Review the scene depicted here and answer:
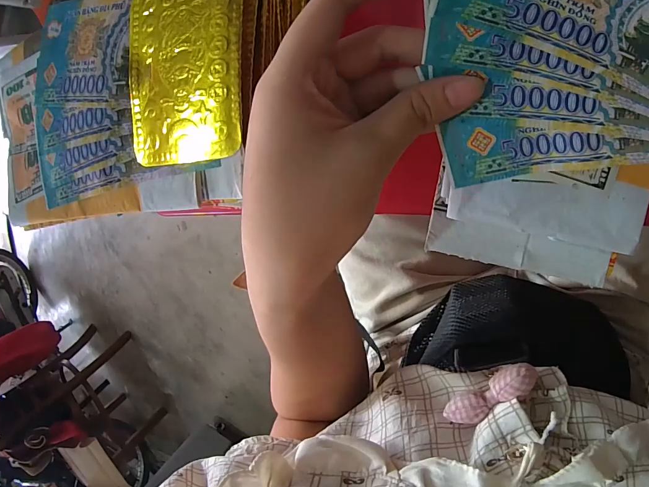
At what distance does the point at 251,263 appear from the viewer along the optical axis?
163 mm

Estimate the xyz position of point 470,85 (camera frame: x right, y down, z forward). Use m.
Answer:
(0.056, -0.067, 0.140)

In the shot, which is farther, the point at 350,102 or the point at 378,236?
the point at 378,236

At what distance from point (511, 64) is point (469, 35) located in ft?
0.071

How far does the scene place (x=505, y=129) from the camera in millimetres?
149

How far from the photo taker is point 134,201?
0.191 m

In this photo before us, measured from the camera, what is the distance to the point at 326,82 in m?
0.139

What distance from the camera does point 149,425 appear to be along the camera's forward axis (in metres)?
1.541

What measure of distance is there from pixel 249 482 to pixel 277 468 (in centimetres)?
2.1

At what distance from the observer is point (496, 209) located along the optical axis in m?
0.206

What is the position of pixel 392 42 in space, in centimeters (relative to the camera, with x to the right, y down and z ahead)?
(2.3, -8.3, 14.0)

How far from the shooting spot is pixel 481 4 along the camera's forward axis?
0.118 m

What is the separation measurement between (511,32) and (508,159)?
0.197 feet

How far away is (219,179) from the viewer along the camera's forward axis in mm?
175

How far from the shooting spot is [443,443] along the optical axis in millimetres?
188

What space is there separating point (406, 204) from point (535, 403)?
0.149m

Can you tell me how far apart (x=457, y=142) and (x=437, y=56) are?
42mm

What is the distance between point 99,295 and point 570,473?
1.840 metres

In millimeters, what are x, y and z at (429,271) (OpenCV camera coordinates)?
(109, 29, 385)
